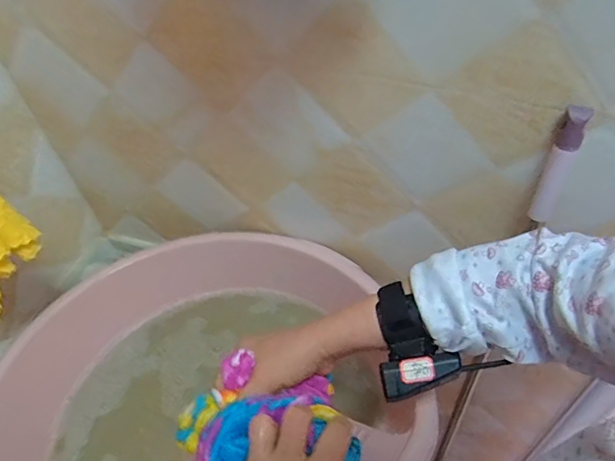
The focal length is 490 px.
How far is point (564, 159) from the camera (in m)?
0.43
